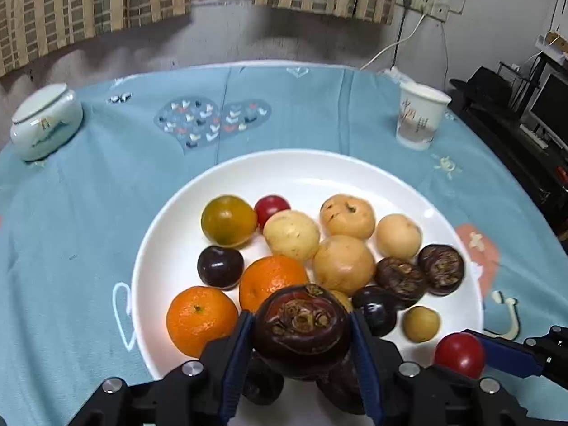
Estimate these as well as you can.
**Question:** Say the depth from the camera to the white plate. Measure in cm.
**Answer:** 22.3 centimeters

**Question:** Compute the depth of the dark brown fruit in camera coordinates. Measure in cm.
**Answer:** 10.2 centimeters

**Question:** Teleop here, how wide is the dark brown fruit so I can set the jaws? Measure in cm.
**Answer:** 3.9 centimeters

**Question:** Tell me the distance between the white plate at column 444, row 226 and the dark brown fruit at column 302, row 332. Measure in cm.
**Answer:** 18.2 centimeters

